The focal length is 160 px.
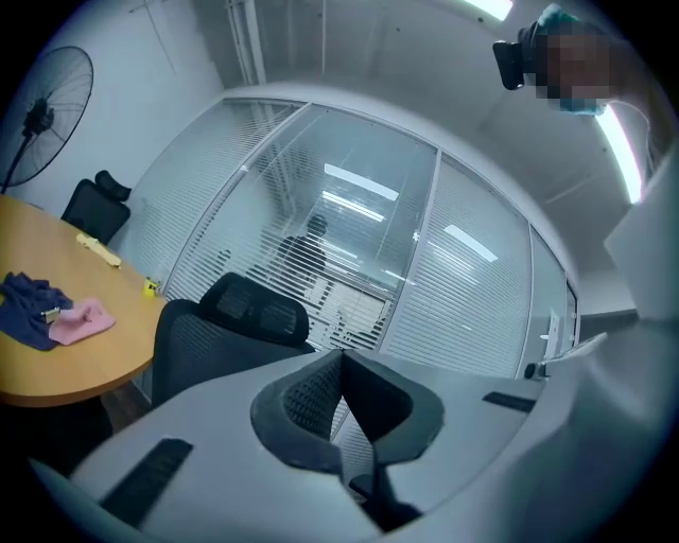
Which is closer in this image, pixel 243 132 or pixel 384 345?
pixel 384 345

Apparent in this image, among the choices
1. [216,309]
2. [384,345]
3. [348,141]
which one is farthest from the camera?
[348,141]

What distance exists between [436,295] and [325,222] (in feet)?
2.091

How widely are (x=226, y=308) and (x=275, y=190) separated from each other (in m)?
0.634

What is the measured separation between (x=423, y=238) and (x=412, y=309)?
1.186 ft

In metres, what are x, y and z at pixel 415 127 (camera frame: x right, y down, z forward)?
(0.599, -1.131, 0.954)

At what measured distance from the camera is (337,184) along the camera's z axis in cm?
78.7

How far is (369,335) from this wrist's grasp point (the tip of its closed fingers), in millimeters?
593

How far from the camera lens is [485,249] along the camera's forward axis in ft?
2.543

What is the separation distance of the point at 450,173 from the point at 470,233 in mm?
472

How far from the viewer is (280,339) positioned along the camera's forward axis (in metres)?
0.492

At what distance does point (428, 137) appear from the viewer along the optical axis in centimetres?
94.0

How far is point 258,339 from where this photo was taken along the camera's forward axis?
44.8 centimetres

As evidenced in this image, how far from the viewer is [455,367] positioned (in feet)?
2.054

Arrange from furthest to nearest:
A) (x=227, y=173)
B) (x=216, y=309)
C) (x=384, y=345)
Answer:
(x=227, y=173)
(x=384, y=345)
(x=216, y=309)

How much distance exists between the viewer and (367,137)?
895mm

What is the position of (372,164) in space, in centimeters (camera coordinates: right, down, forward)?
(19.3, -61.8, 83.7)

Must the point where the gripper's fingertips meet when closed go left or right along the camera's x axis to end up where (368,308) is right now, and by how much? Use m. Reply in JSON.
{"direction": "right", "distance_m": 0.114}

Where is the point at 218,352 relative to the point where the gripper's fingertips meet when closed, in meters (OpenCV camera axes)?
(-0.345, 0.178, 0.238)

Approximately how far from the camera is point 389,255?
72.5 centimetres

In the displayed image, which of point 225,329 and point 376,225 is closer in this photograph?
point 225,329

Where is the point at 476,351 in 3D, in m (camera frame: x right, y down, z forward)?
(0.736, 0.445, 0.648)

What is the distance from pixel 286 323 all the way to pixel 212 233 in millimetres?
621

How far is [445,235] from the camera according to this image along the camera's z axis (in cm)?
76.5

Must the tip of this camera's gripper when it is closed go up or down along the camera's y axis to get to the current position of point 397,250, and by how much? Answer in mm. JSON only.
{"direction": "up", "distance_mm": 141}

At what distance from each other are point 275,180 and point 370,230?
578 millimetres
